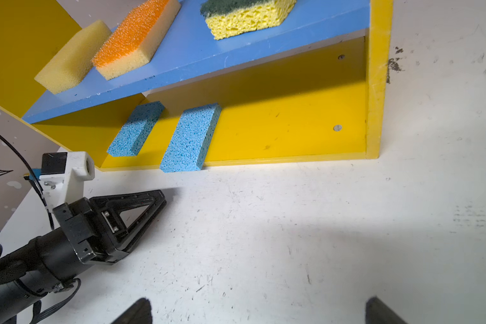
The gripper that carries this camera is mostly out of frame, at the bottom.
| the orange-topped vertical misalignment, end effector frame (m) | up 0.105 |
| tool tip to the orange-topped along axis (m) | 0.190 |
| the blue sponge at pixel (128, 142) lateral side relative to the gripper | left |
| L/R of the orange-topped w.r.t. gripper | left |
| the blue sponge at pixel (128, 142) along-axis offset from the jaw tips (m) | 0.338 |
